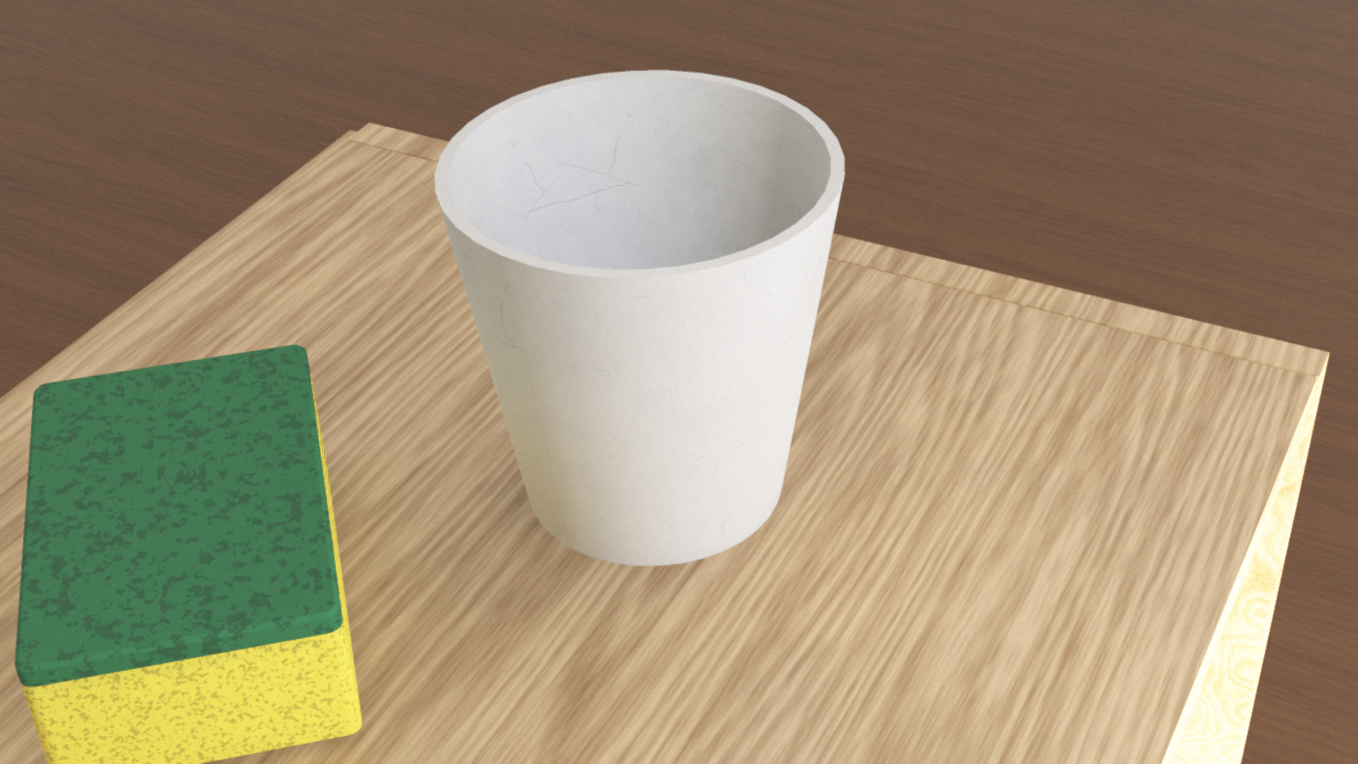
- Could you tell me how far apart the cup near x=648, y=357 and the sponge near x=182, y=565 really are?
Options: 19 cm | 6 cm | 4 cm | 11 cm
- 11 cm
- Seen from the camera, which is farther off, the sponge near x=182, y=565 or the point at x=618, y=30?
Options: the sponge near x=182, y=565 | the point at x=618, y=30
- the point at x=618, y=30
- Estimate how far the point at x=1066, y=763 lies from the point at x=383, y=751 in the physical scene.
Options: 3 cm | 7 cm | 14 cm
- 14 cm
